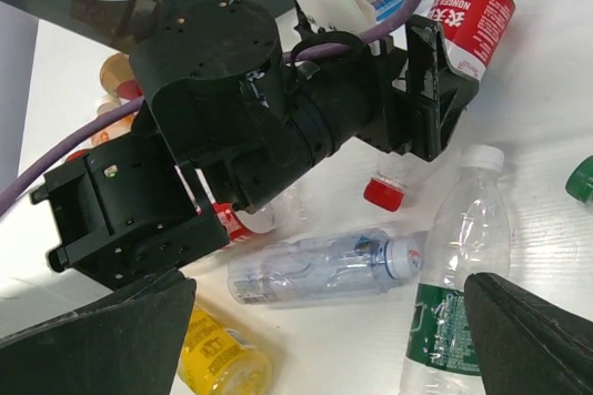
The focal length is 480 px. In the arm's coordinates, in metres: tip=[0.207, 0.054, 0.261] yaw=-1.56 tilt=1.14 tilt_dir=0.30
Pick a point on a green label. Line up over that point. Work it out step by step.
Green label: pixel (441, 350)
Where the gripper would land: (511, 290)
Error right in the image ≈ -0.034 m
Error up in the image ≈ -0.041 m
Image right, in the arm's axes = (cos(yaw), sin(yaw)) = (cos(-1.56), sin(-1.56)) = (0.011, -1.000)
Image up, in the arm's axes = (-sin(yaw), cos(yaw)) = (1.000, 0.011)
Move = error right · image right + error up · image up = -0.034 · (0.011, -1.000) + (-0.041) · (1.000, 0.011) = (-0.041, 0.034) m
Goal = tip + move = (0.207, 0.054) + (-0.041, 0.034) = (0.166, 0.088) m
Distance to move = √((-0.041)² + 0.034²) = 0.053 m
Already lined up (within 0.02 m)? 0.053 ≥ 0.02, so no
